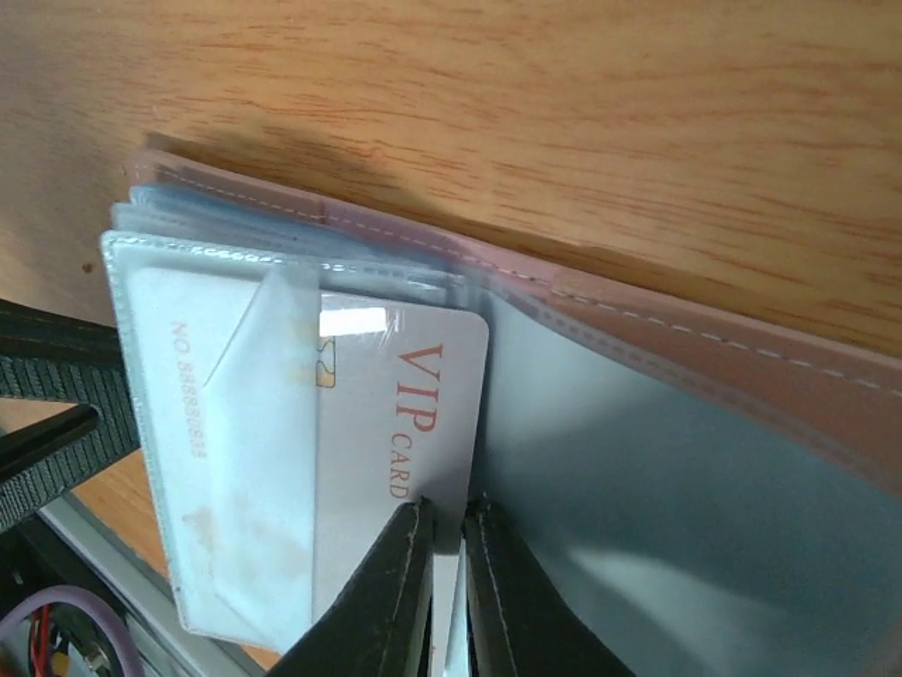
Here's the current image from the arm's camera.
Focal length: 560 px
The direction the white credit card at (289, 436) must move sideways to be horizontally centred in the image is right.
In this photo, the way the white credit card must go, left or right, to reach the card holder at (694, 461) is right.
